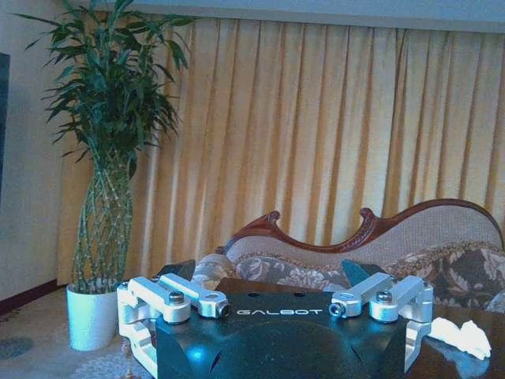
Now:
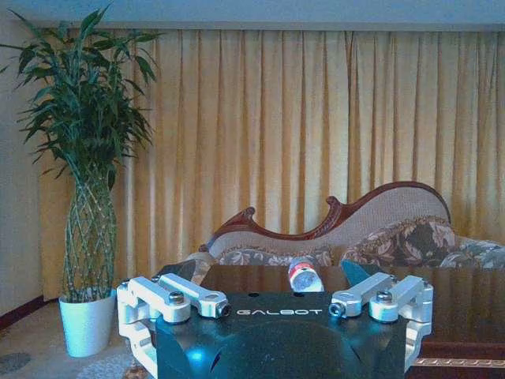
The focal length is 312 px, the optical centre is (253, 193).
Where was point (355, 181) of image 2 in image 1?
[393, 194]
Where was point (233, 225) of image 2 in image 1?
[254, 229]
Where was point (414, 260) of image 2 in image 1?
[459, 292]
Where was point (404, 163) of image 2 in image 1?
[450, 179]
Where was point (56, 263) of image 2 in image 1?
[72, 248]
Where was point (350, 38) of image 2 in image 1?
[402, 36]
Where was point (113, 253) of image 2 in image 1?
[126, 245]
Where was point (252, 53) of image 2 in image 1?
[293, 47]
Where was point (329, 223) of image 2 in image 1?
[361, 237]
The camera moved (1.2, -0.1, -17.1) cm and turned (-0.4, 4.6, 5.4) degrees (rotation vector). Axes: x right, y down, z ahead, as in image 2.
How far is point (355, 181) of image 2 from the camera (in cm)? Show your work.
In image 1: (393, 194)
Lens distortion: small
Without the rotation = (393, 194) rotated by (0.4, -4.6, -5.4) degrees = (363, 180)
Parallax in x = 363 - 355 = 8 px, too small to triangulate
Depth by eye ~ 267.4 cm
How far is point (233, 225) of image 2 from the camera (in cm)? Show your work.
In image 1: (254, 229)
Lens distortion: small
Without the rotation = (254, 229) rotated by (0.4, -4.6, -5.4) degrees = (232, 228)
Parallax in y = 228 - 225 = 3 px, too small to triangulate
Depth by eye ~ 210.0 cm
